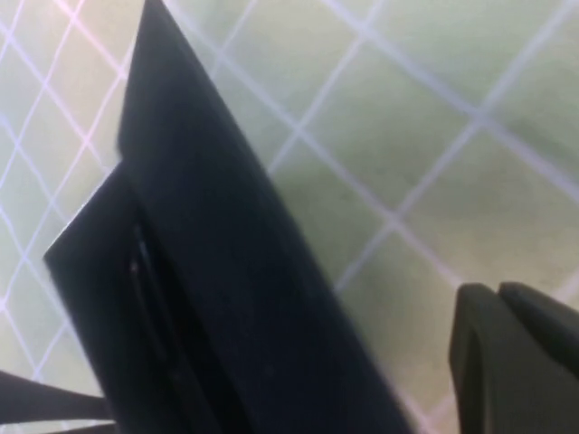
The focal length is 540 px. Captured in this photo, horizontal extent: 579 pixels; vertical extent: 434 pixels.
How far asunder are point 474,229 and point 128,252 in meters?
0.121

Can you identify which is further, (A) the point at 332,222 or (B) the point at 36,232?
(B) the point at 36,232

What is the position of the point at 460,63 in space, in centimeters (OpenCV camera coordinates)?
(5.2, -4.6, 15.9)

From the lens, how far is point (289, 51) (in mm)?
194

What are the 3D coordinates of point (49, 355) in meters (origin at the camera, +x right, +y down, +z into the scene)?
(-0.120, 0.069, 0.283)

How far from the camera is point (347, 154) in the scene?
0.181 meters

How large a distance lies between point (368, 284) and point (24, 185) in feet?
0.690

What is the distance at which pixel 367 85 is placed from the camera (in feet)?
0.578

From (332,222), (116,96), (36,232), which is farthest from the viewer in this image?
(36,232)

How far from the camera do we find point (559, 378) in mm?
81

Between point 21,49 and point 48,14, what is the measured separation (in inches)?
1.16

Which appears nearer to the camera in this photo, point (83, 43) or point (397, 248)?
point (397, 248)

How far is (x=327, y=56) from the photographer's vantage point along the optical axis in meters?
0.185

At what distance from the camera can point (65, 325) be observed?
0.902 feet

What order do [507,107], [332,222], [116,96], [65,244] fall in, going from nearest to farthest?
[507,107]
[332,222]
[65,244]
[116,96]

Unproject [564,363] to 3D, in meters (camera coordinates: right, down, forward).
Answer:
(0.046, 0.023, 0.090)

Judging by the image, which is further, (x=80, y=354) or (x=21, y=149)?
(x=21, y=149)

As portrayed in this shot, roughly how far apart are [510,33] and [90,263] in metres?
0.160

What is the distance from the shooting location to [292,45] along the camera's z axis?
0.194 m

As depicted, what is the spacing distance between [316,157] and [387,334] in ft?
0.208

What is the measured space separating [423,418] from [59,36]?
0.807ft

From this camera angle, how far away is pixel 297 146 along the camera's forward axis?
19.2cm

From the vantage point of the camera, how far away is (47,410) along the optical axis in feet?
0.626
